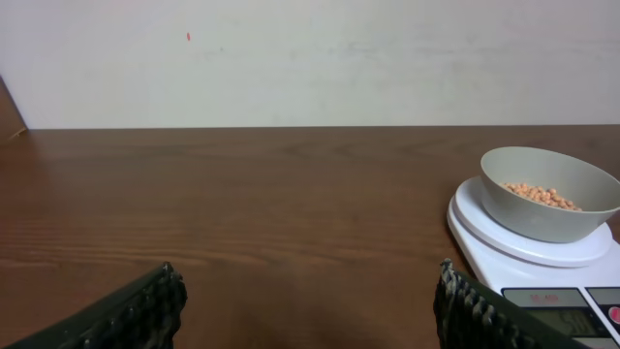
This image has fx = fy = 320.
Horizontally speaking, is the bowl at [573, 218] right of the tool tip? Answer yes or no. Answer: yes
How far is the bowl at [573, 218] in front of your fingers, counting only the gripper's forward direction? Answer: 5.6in
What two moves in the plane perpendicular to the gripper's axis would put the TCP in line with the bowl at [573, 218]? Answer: right by 8.4in / down by 2.8in
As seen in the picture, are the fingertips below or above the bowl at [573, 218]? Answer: below
